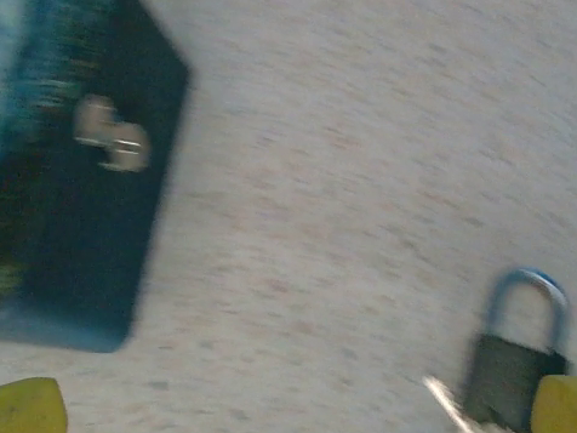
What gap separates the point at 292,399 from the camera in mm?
187

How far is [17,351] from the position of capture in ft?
0.769

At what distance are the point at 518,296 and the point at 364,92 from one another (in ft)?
0.397

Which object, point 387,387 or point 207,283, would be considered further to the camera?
point 207,283

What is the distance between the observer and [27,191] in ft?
0.564

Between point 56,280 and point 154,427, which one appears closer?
point 56,280

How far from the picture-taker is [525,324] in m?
0.174

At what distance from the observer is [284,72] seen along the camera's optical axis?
10.27 inches

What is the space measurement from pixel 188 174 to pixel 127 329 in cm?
8.4

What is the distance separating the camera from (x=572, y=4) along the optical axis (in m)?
0.226

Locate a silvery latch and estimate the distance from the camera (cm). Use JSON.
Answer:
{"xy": [108, 136], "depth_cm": 20.3}

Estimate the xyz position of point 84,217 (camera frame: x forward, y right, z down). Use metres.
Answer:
(0.189, -0.081, 0.001)

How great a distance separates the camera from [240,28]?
285 mm

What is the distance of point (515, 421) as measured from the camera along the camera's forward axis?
156 mm

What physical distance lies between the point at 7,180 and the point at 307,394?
0.462 feet

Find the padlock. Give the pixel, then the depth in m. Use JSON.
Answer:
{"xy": [509, 369], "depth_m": 0.161}

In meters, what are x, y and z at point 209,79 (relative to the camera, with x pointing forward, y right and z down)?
(0.275, -0.046, -0.079)

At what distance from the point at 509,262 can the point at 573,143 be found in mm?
60

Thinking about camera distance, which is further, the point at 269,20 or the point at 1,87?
the point at 269,20
